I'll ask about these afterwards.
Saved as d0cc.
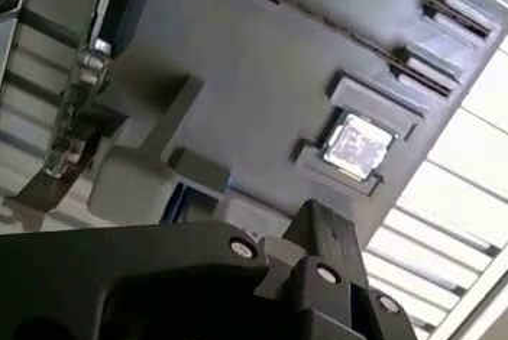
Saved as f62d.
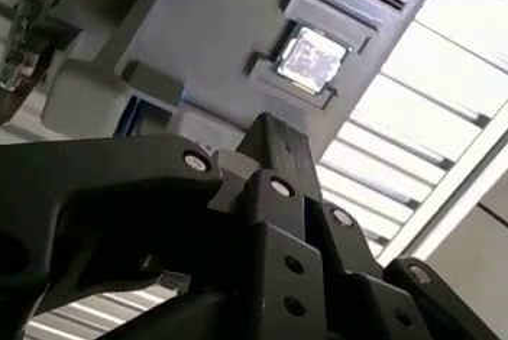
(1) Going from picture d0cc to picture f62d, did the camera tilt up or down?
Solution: down
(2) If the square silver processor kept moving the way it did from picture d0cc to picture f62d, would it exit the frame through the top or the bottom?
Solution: the top
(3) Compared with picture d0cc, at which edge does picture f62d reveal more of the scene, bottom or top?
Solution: bottom
